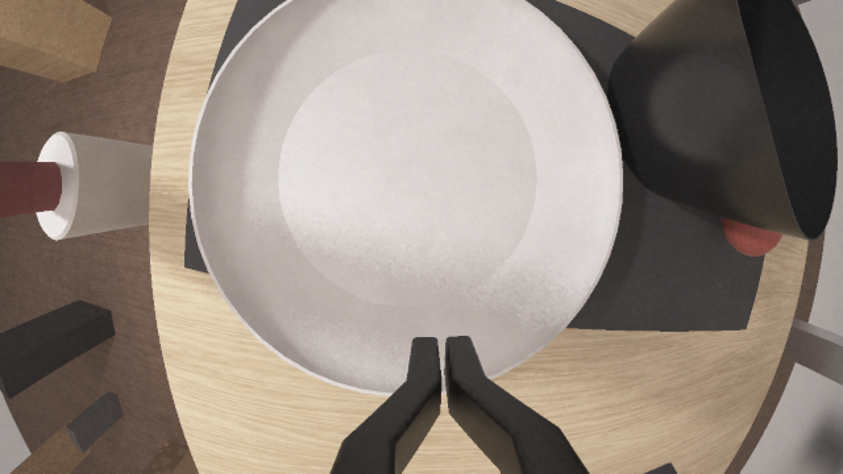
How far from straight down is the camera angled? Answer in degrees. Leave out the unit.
9
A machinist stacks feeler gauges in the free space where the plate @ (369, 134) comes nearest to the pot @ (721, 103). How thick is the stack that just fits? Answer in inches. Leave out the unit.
0.6
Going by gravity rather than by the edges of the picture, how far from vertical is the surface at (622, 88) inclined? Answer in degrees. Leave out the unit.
11
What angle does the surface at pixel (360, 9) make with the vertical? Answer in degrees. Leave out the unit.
63
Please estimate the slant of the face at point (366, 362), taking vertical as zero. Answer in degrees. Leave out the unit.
57
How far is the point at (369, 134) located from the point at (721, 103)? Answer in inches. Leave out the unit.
7.0
